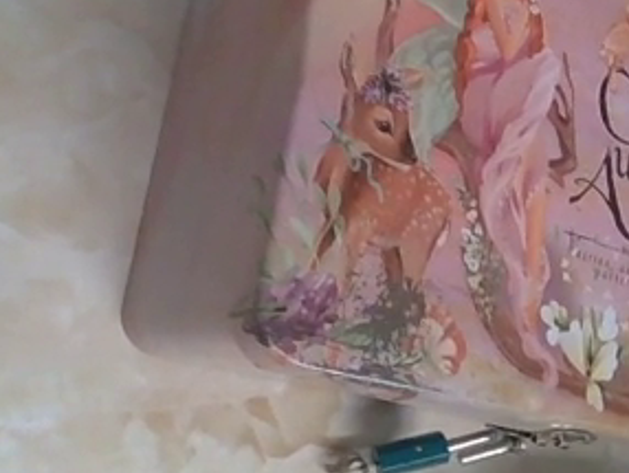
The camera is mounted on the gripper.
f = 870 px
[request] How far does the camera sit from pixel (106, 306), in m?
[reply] 0.274
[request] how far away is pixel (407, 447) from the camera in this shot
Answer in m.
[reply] 0.315
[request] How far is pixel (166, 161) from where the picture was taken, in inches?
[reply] 10.8
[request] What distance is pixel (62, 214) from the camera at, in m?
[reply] 0.267
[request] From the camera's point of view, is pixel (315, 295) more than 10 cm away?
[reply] yep
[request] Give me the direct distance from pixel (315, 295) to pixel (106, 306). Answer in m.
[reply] 0.088
